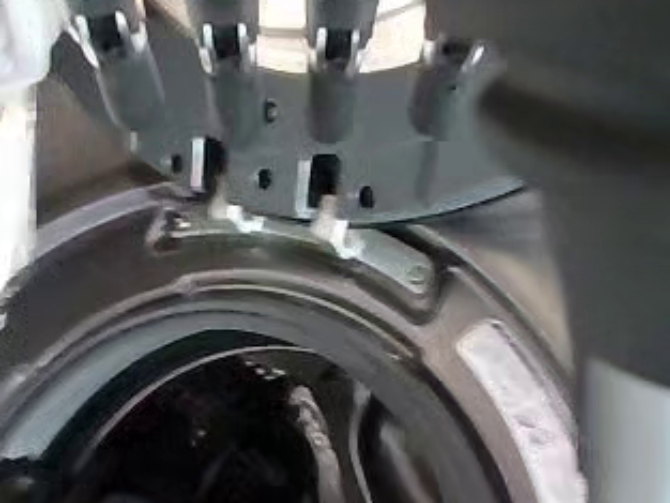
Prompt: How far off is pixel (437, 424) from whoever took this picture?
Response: 328 mm.

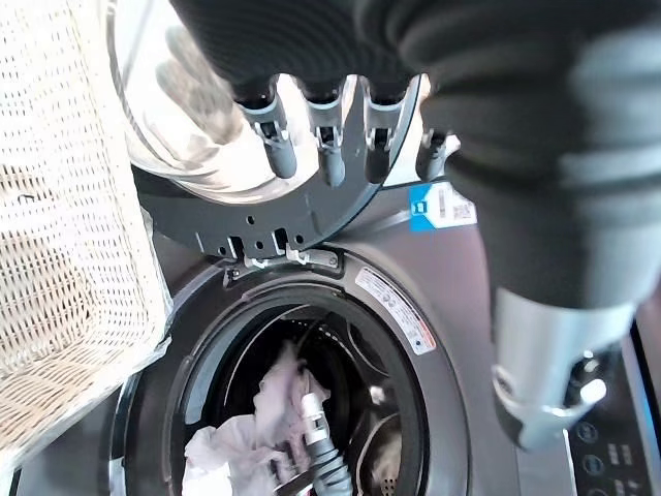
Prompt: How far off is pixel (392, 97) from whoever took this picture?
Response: 121 mm.

